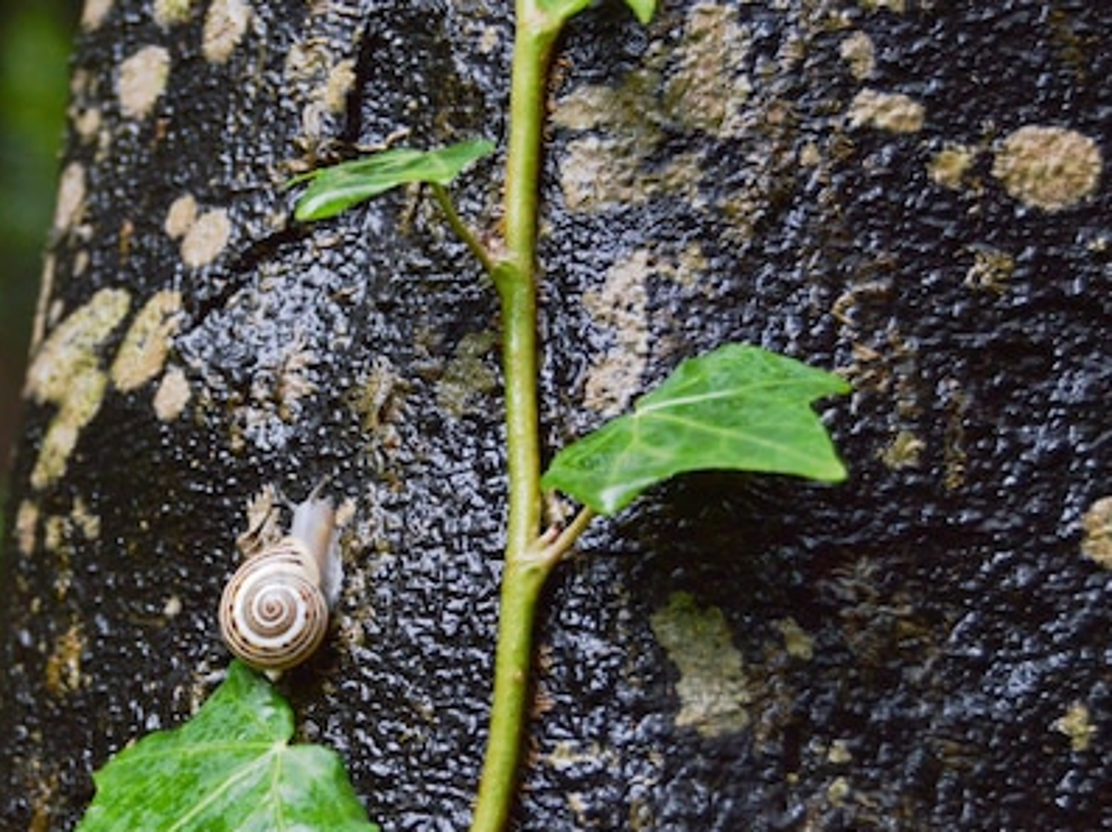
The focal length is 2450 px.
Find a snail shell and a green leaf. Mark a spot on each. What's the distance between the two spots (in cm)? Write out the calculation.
Snail shell: at (284, 592), depth ~ 36.1 cm
Green leaf: at (208, 830), depth ~ 34.5 cm
Gap in the image plane ~ 3.5 cm
Depth gap = 36.1 - 34.5 = 1.6 cm
Total distance = sqrt(gap in the image plane**2 + depth gap**2) = sqrt(3.5**2 + 1.6**2) = 3.8 cm
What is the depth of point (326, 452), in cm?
37.7
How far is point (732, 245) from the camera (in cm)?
35.9
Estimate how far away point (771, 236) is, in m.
0.357
